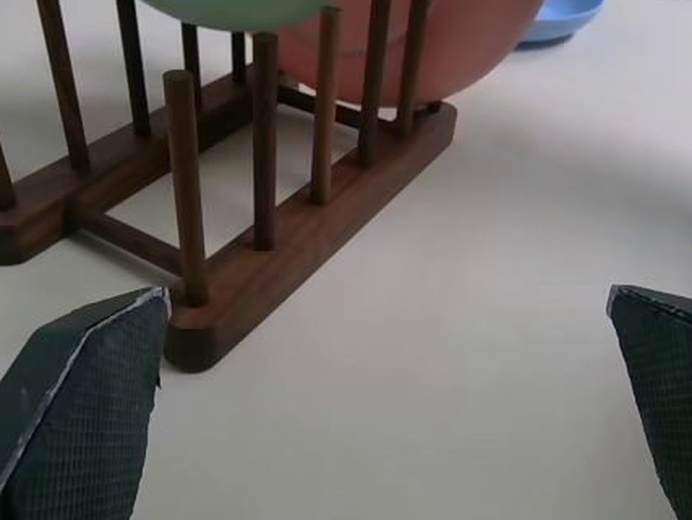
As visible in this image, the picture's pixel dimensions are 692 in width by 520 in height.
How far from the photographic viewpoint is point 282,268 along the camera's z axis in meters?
0.241

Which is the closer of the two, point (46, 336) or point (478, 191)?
point (46, 336)

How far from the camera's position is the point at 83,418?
7.1 centimetres

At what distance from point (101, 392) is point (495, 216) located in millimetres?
254

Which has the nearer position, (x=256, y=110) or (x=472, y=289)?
(x=256, y=110)

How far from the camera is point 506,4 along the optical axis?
281 mm

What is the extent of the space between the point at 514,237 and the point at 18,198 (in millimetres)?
215

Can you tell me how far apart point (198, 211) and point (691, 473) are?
15.3 centimetres

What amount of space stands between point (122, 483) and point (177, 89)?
0.122m

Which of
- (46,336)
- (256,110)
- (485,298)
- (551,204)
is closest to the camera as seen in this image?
(46,336)

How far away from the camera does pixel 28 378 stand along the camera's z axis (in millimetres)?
68

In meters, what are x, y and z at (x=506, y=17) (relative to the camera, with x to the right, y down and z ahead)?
(0.072, -0.109, 0.285)

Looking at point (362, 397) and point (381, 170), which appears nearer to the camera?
point (362, 397)

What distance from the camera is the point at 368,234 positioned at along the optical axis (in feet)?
0.946

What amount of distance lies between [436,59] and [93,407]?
266 mm

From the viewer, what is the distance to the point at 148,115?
0.992ft

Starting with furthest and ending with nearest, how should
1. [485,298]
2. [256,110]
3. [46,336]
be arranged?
[485,298] → [256,110] → [46,336]

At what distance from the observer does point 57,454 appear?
6.5 centimetres

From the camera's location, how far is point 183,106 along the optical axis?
7.04 inches

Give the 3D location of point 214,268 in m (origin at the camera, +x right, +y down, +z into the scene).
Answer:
(-0.048, 0.003, 0.235)

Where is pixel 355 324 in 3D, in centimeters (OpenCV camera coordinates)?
(0.3, 2.4, 24.2)

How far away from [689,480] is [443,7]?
0.247 m

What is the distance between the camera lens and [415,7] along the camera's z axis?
0.284m
